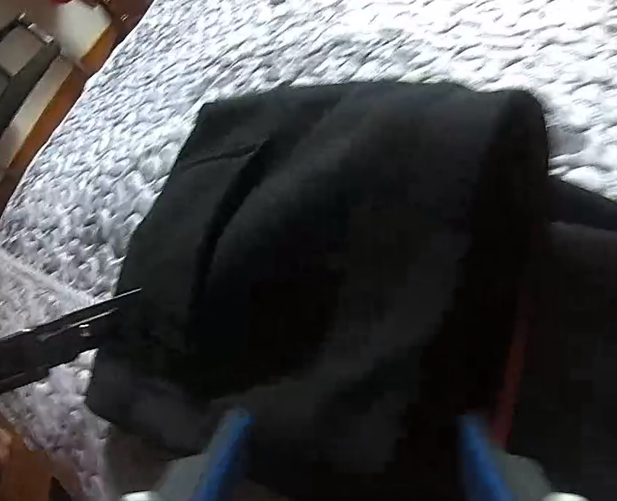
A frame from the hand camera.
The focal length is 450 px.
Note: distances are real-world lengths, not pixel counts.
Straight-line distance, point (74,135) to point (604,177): 21.8 inches.
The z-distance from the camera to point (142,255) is 8.6 inches.
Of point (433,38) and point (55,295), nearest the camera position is point (433,38).
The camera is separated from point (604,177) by 7.3 inches.
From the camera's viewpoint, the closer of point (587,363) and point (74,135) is point (587,363).
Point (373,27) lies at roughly 12.8 inches from the camera.
